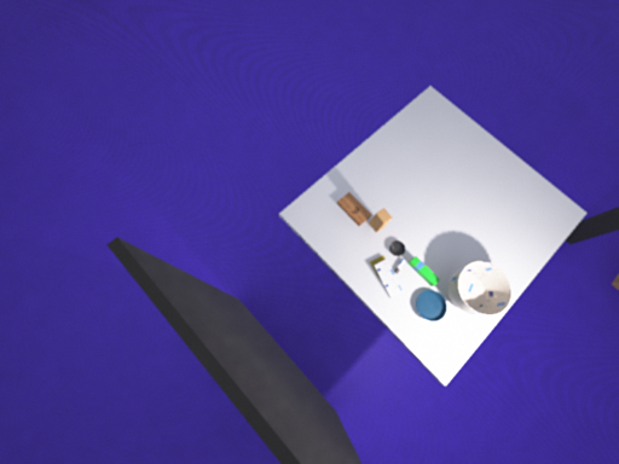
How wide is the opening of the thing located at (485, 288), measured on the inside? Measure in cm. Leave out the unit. 14.8
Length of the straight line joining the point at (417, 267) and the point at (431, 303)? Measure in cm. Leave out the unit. 11.6
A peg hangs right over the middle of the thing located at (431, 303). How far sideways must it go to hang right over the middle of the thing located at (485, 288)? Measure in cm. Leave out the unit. 13.0
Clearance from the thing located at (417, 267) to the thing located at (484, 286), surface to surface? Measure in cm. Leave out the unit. 2.8
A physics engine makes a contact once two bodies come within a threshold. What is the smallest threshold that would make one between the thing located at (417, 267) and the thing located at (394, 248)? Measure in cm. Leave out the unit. 2.9
